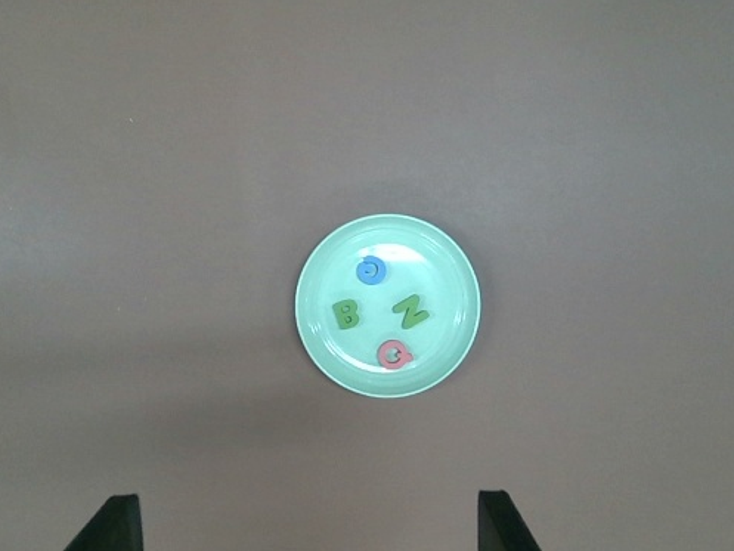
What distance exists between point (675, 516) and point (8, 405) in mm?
777

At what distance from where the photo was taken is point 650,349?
0.64 m

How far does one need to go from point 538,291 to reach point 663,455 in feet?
0.77

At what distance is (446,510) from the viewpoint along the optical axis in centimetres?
64.5

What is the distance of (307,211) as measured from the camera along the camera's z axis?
0.63 metres

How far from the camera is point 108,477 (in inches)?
25.46

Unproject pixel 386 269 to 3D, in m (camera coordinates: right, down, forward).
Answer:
(0.021, -0.006, 0.632)

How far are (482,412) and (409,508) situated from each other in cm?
13.8

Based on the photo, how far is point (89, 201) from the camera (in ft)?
2.08

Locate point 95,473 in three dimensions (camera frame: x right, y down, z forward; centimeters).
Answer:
(-31.8, 23.2, 64.7)

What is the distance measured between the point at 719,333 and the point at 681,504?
19.8 cm

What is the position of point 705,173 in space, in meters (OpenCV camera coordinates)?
(0.365, -0.110, 0.630)

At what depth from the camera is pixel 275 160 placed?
24.88 inches

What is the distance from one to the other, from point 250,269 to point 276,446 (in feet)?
0.67

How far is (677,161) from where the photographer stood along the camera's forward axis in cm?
63.0

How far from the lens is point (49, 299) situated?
0.64 metres

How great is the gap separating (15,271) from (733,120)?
2.663 ft

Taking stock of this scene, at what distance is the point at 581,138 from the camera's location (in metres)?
0.63
